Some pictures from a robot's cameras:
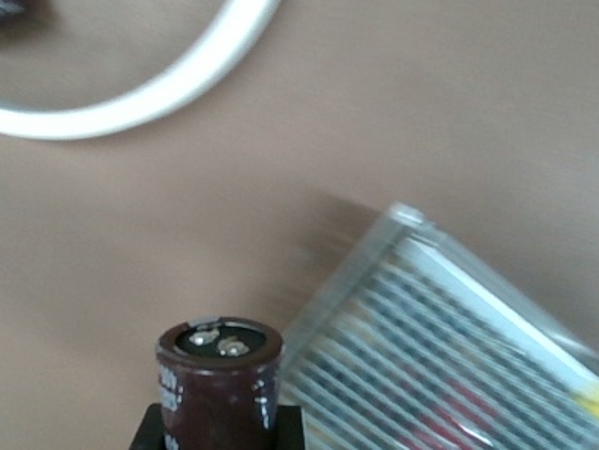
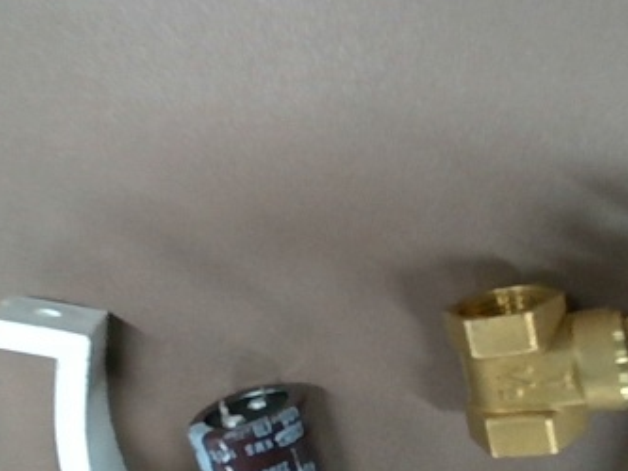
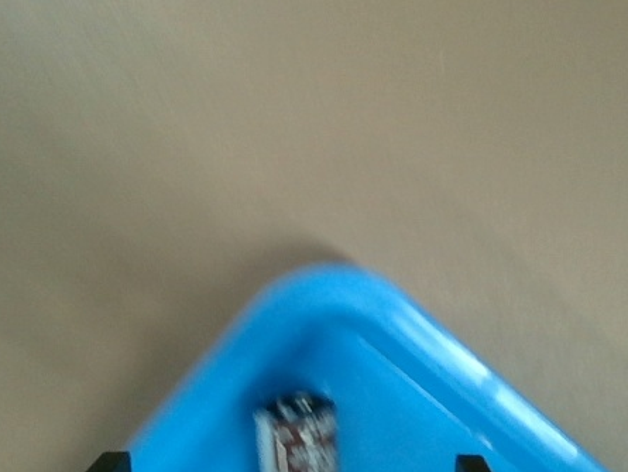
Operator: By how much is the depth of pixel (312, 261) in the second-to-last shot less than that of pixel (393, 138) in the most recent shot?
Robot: 1.1 inches
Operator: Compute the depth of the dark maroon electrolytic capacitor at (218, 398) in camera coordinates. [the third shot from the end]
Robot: ~4.8 inches
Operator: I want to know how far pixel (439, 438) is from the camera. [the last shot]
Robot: ~8.5 inches
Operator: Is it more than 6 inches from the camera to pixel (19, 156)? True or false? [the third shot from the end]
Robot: true
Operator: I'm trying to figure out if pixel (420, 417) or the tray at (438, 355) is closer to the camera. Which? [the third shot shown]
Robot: the tray at (438, 355)
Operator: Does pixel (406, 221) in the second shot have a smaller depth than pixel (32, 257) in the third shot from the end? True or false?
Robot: true
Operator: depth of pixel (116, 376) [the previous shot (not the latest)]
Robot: ~7.5 inches
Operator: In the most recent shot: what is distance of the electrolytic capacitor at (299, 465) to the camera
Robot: ~7.3 inches
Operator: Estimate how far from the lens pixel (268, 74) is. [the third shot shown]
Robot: ~8.1 inches
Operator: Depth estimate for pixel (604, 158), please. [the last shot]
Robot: ~8.5 inches
